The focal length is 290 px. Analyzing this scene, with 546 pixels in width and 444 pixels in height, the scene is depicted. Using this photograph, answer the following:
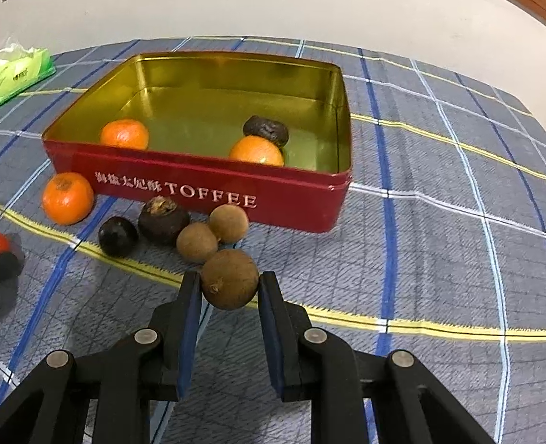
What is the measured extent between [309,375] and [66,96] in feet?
1.453

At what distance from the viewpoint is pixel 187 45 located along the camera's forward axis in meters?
0.426

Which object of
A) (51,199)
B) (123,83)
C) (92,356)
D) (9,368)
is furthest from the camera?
(123,83)

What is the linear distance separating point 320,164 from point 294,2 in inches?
18.95

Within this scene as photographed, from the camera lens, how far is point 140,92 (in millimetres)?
304

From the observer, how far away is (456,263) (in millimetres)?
187

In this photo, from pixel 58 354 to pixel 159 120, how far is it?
10.15 inches

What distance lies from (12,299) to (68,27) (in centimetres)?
79.3

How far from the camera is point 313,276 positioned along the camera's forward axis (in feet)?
0.577

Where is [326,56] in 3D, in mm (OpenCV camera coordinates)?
(92, -256, 407)

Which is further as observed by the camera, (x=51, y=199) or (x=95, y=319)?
(x=51, y=199)

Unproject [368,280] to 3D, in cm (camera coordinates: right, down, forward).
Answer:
(6.1, 3.7, 17.7)

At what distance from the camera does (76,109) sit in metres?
0.208

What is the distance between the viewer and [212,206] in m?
0.192

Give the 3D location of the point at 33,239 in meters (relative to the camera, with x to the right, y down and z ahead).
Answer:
(-0.181, 0.017, 0.171)

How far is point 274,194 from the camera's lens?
0.572 feet

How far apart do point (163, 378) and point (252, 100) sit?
0.290 m

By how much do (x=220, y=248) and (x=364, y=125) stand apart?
0.201 metres

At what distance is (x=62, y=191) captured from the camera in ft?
0.544

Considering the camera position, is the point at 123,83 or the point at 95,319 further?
the point at 123,83

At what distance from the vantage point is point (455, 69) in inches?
21.32

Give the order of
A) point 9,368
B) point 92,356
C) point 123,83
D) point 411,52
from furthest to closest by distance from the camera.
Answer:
point 411,52 → point 123,83 → point 9,368 → point 92,356

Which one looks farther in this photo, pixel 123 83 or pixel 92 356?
pixel 123 83
